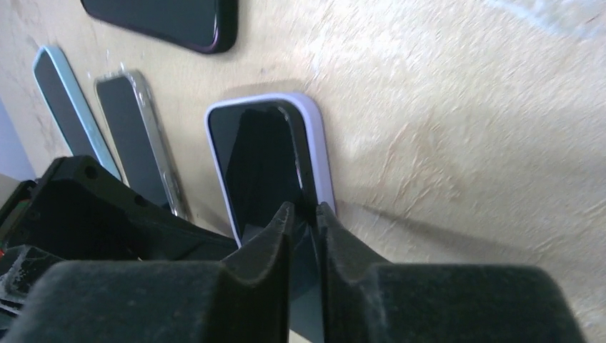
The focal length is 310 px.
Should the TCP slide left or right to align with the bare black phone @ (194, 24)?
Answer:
Left.
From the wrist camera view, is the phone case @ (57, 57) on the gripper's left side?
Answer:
Yes.
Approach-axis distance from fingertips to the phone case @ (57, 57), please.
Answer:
19.2 cm.
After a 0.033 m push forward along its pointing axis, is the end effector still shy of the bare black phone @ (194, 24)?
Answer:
Yes.
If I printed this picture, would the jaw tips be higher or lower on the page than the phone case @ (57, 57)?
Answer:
Lower.
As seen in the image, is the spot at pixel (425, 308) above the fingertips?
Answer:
No.
